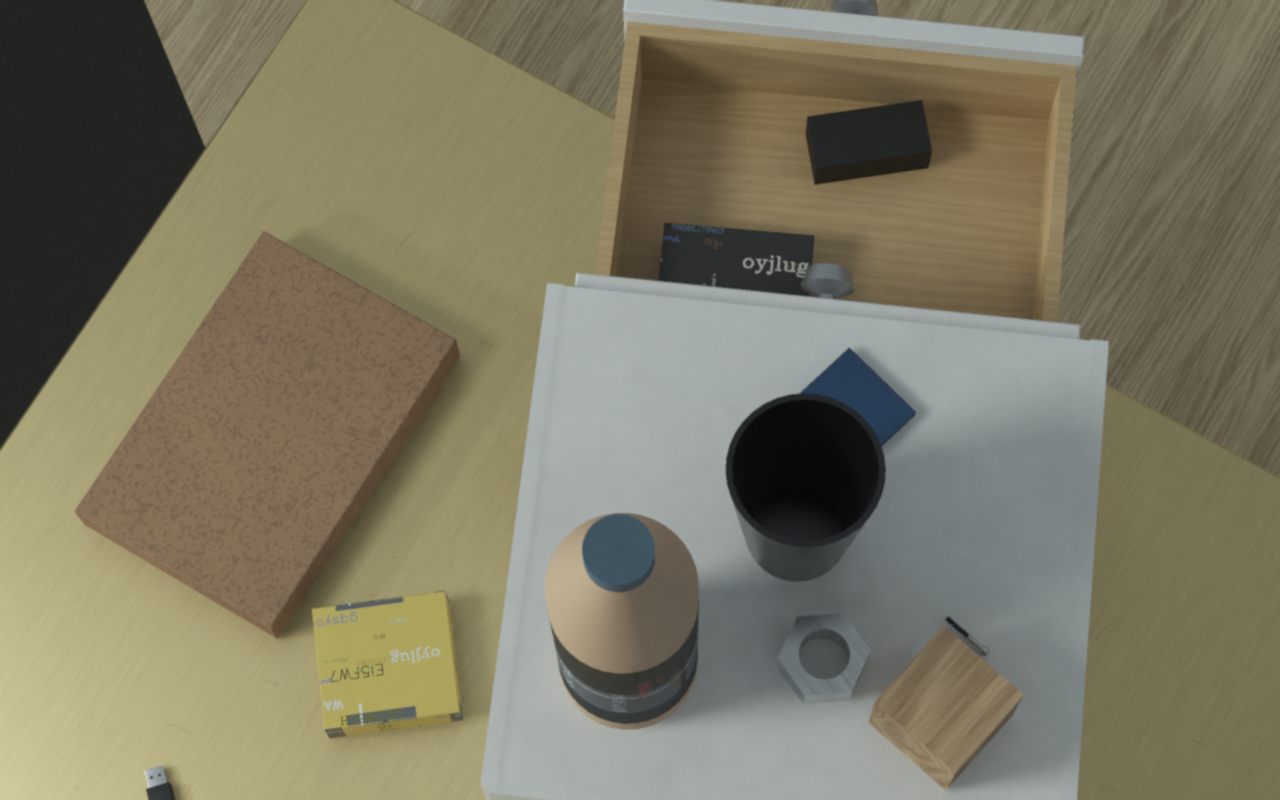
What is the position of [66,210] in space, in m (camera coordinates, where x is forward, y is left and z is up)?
(2.396, 0.483, 0.160)

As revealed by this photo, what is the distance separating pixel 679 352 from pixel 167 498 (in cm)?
52.8

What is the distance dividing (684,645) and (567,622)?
0.203 ft

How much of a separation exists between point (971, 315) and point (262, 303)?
1.967 ft

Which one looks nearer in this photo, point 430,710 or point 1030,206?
point 1030,206

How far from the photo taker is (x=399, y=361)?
185.2 cm

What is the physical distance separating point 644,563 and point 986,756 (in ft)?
0.886

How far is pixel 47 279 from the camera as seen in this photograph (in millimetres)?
2434

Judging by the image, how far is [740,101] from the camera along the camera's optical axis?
1644 millimetres

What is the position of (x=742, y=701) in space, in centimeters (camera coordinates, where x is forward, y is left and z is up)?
(136.4, -4.9, -14.4)

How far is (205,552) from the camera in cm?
181.5

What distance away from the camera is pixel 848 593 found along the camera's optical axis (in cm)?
137.9

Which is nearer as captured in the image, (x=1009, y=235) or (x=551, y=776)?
(x=551, y=776)

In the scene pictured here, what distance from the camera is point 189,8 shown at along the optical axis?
299.2 cm

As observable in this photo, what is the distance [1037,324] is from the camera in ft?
4.693

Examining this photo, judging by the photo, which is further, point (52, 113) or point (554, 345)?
point (52, 113)

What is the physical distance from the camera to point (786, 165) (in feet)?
5.353

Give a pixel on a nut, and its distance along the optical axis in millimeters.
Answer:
(823,630), 1356 millimeters

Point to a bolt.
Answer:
[968, 637]
